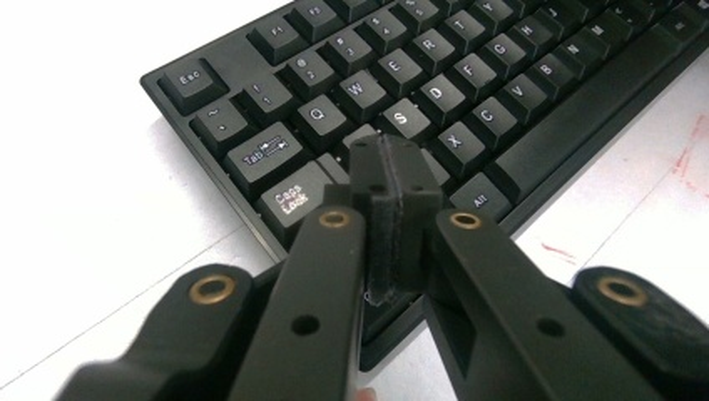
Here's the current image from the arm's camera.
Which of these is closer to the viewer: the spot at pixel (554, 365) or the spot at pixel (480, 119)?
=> The spot at pixel (554, 365)
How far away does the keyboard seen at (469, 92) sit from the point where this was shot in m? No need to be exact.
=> Approximately 0.14m
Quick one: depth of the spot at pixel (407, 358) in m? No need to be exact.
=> Approximately 0.12m
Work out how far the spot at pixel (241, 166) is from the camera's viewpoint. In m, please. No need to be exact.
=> Approximately 0.12m
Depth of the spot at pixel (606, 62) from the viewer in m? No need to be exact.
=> Approximately 0.16m
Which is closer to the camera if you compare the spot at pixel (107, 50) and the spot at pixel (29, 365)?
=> The spot at pixel (29, 365)
